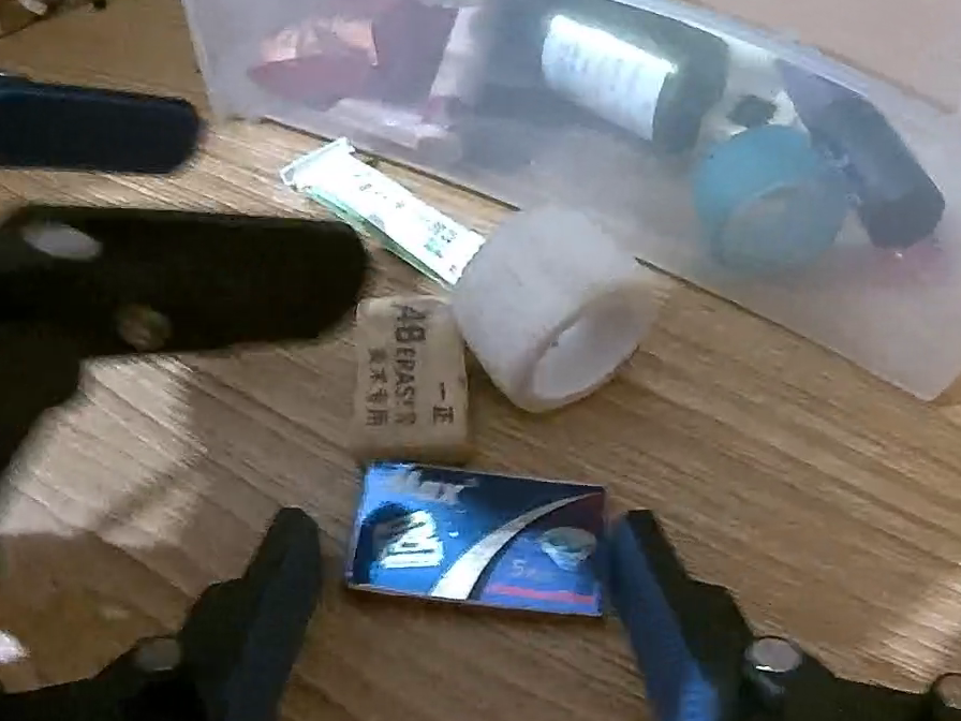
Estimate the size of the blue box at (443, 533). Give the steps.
Real span ≈ 4.7 cm
Opposite edges: (354, 523), (600, 553)
Apparent span = √((600 - 354)² + (553 - 523)²) = 248 px
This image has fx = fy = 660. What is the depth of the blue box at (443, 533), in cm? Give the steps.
Depth = focal length · real span / apparent span = 660 · 4.7 / 248 = 12.5 cm
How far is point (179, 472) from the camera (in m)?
0.136
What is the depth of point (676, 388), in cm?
14.9
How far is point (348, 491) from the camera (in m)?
0.134
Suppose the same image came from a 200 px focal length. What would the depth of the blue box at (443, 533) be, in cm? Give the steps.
Depth = focal length · real span / apparent span = 200 · 4.7 / 248 = 3.8 cm
